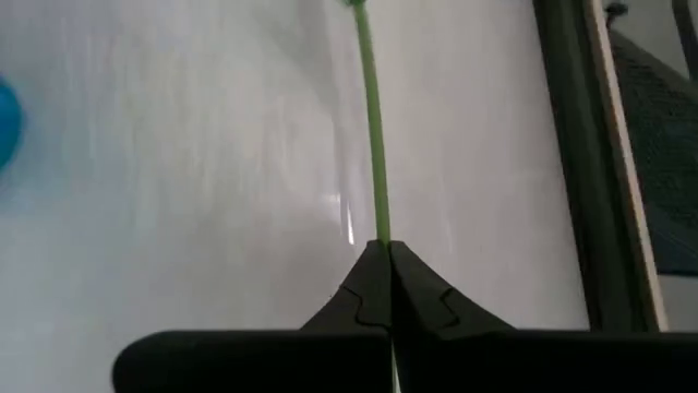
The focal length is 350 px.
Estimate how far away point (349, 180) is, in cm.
17.2
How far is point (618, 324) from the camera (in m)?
0.177
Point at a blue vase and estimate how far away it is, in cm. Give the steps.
Location: (11, 110)
Opposite edges: (10, 87), (10, 159)
Span in pixels = 159 − 87 = 72 px
Physical span ≈ 3.2 cm
Depth = focal length × physical span / span in pixels = 350 × 3.2 / 72 = 15.6 cm
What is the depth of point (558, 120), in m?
0.191
